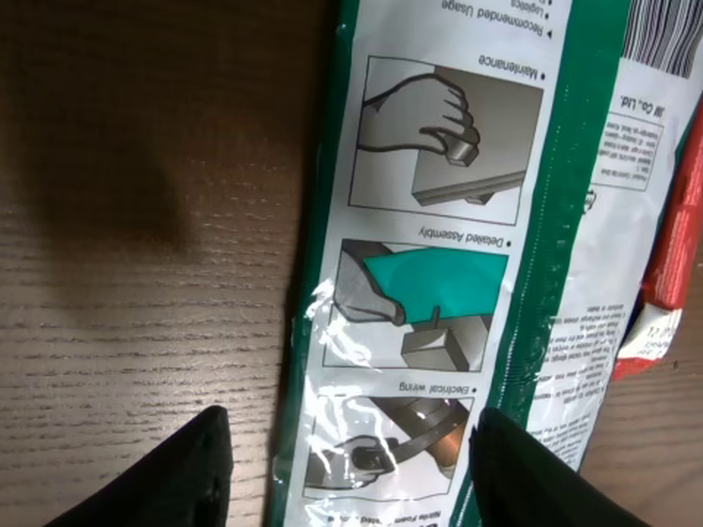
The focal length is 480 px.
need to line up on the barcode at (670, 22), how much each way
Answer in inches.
3.9 inches to the right, 3.0 inches up

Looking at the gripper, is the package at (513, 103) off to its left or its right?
Right

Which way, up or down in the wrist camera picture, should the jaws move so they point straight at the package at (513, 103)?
Up

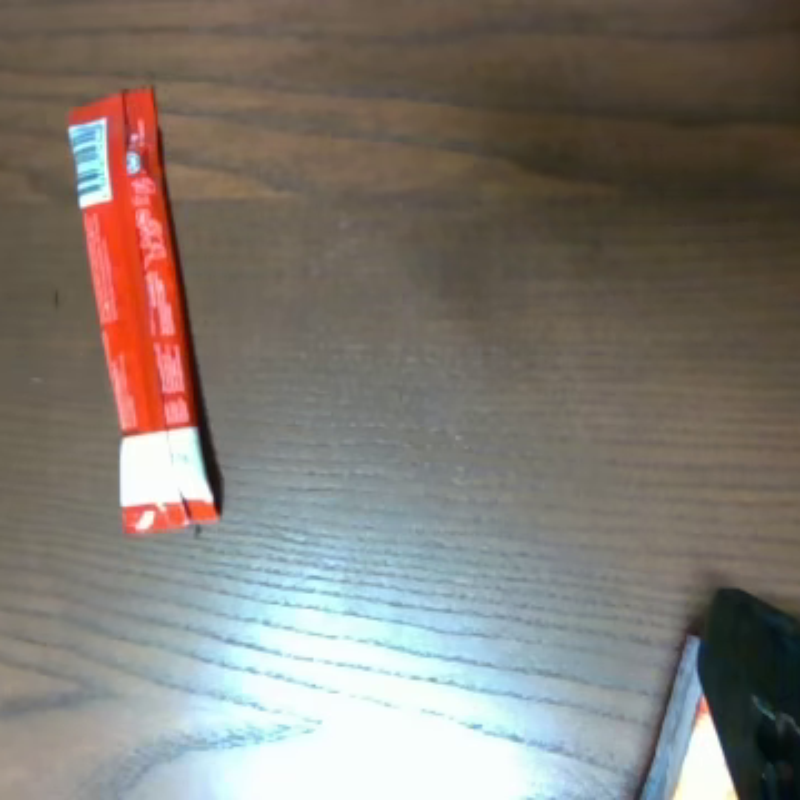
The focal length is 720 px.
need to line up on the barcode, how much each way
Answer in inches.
3.4 inches to the left, 1.9 inches up

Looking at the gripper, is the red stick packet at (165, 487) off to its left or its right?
Left

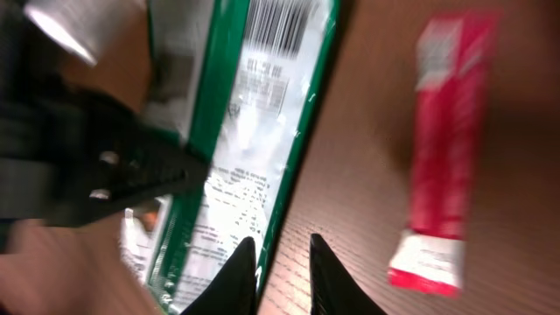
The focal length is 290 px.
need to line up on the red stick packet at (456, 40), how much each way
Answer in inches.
3.7 inches to the right, 2.6 inches up

